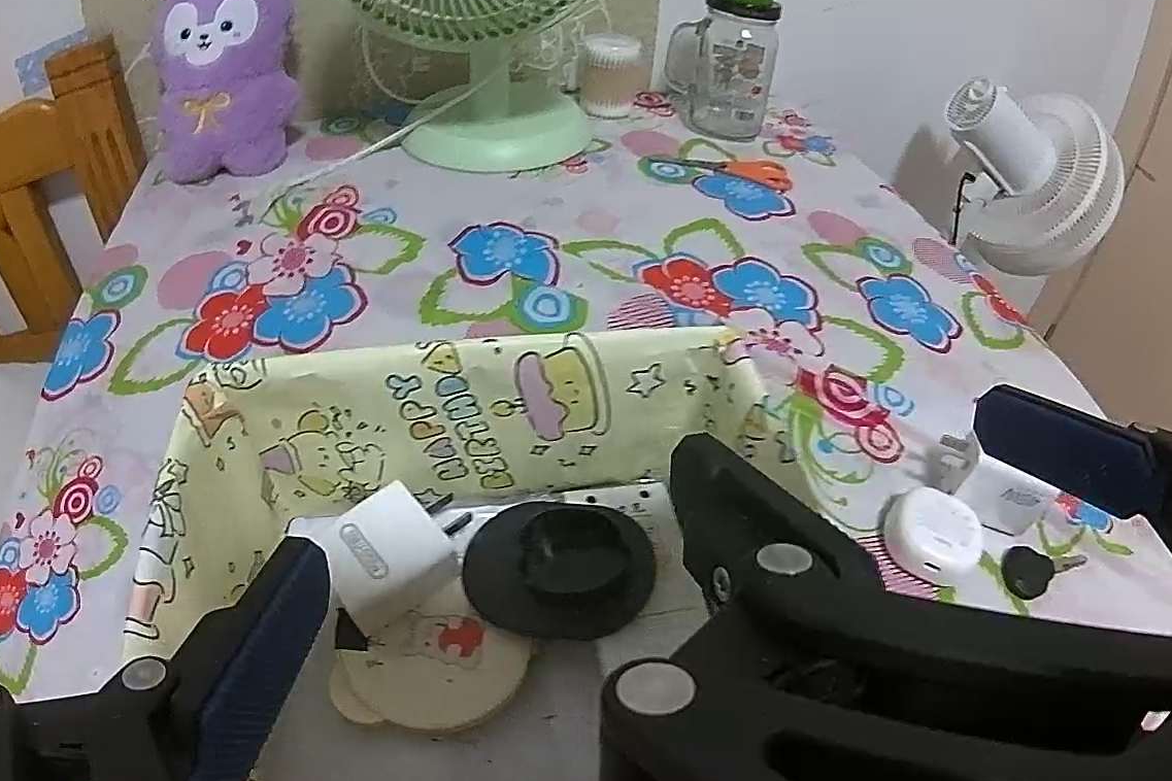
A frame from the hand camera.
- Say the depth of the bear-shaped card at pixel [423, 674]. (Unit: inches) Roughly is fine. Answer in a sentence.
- The distance from the camera to the bear-shaped card at pixel [423, 674] is 8 in.
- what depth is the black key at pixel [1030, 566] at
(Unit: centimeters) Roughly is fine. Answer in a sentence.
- In this image, the depth of the black key at pixel [1030, 566] is roughly 25 cm.
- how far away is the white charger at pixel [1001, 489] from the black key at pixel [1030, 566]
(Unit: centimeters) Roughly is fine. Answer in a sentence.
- The estimated distance from the white charger at pixel [1001, 489] to the black key at pixel [1030, 566] is 5 cm.
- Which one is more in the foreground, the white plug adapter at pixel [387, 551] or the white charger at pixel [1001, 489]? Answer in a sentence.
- The white plug adapter at pixel [387, 551] and the white charger at pixel [1001, 489] differ in depth, and the closer of them is the white plug adapter.
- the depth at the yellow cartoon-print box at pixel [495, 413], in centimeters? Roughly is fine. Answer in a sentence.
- The yellow cartoon-print box at pixel [495, 413] lies at roughly 23 cm from the camera.
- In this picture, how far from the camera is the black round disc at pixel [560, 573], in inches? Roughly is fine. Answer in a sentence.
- The estimated depth of the black round disc at pixel [560, 573] from the camera is 9 in.
